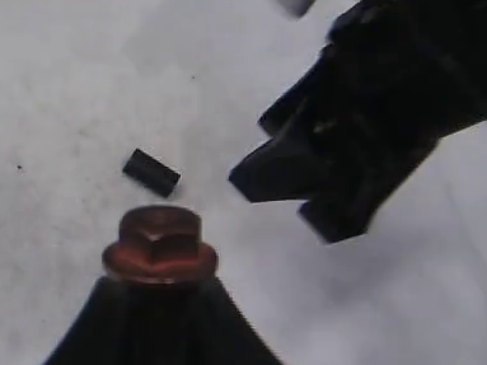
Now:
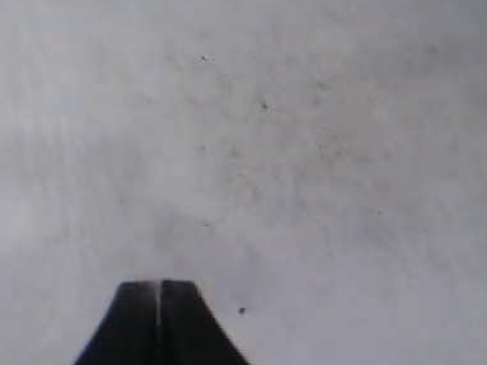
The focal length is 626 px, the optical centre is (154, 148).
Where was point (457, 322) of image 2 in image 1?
hidden
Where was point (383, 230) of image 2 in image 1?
hidden
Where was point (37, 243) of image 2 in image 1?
out of view
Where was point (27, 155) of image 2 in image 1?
out of view
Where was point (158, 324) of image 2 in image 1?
on the gripper
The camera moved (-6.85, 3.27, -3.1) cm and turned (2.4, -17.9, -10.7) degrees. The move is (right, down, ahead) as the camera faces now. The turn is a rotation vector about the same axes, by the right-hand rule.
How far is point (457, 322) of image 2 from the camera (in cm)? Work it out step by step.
In image 1: hidden, so can't triangulate
Depth by eye ≈ 37.5 cm
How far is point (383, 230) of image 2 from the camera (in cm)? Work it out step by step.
In image 1: hidden, so can't triangulate
Depth by eye ≈ 39.6 cm
